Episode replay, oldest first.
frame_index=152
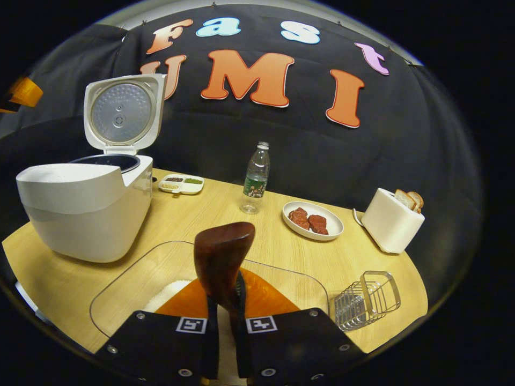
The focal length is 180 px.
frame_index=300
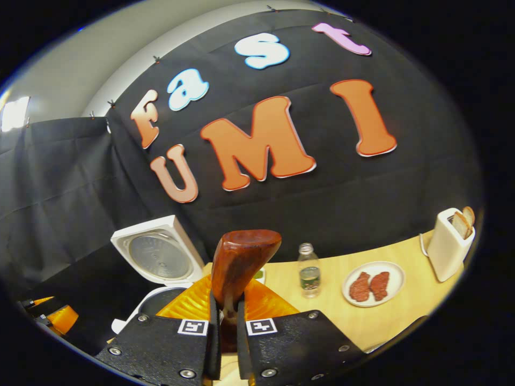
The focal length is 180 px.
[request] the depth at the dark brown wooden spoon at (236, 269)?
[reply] About 7.9 centimeters
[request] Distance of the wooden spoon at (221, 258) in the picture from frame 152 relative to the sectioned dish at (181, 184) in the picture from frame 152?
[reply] About 54.4 centimeters
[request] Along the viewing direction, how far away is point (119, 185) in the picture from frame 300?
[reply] About 87.3 centimeters
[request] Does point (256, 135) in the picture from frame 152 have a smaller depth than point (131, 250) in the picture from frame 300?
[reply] No
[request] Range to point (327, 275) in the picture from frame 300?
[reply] About 48.0 centimeters
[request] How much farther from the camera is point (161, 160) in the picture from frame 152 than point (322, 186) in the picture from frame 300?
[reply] 19.2 centimeters
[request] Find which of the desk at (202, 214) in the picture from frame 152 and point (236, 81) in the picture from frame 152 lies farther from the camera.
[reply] Point (236, 81) in the picture from frame 152
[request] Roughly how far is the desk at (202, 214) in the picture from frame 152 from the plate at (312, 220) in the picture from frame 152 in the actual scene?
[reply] About 31.0 centimeters
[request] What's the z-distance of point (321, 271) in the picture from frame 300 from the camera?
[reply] About 51.4 centimeters
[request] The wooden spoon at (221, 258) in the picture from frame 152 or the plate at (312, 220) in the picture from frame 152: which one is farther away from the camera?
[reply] The plate
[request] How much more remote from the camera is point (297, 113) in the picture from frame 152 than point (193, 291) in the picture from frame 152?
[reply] About 48.5 centimeters
